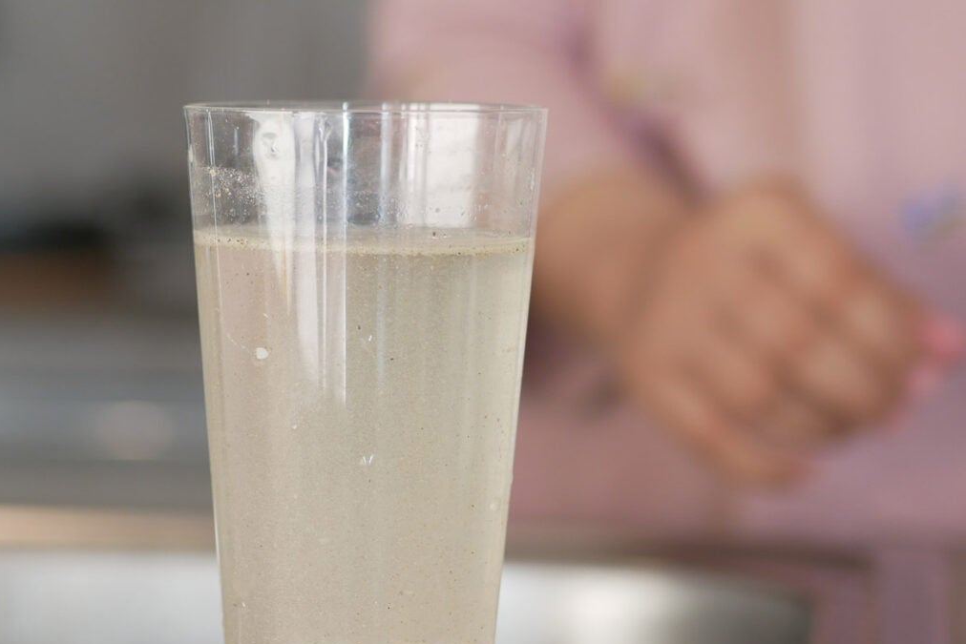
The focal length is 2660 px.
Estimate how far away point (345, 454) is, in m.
0.559
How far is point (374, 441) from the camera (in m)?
0.558
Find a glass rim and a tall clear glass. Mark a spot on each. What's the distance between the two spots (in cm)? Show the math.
Glass rim: pixel (365, 106), depth ≈ 54.7 cm
Tall clear glass: pixel (359, 436), depth ≈ 55.8 cm
Offset in the image plane ≈ 6.8 cm
Depth offset = 55.8 - 54.7 = 1.1 cm
Straight-line distance = √(offset in the image plane² + depth offset²) = √(6.8² + 1.1²) = 6.9 cm
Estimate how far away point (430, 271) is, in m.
0.554
